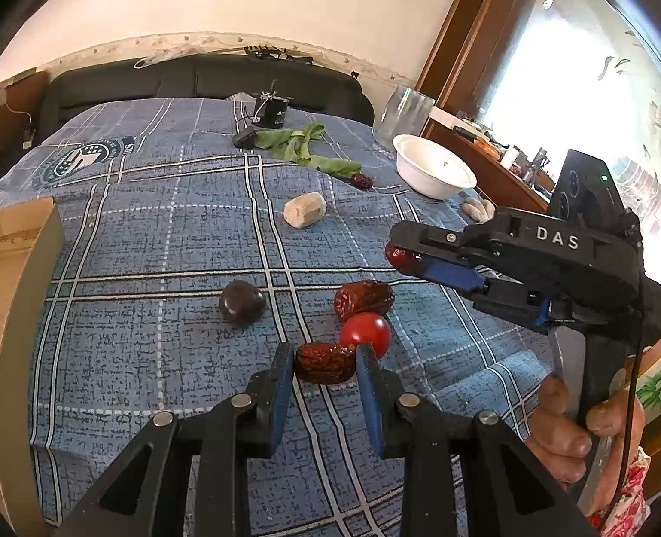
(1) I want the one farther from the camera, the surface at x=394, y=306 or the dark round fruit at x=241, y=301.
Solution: It's the surface at x=394, y=306.
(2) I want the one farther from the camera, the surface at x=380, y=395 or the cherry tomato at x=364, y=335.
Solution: It's the cherry tomato at x=364, y=335.
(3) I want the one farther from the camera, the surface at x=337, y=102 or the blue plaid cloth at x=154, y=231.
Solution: It's the surface at x=337, y=102.
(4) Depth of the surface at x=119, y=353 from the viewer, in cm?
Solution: Roughly 10.1 cm from the viewpoint.
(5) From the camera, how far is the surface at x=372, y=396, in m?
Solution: Maybe 0.081 m.
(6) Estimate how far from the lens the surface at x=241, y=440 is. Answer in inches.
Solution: About 2.4 in from the camera.
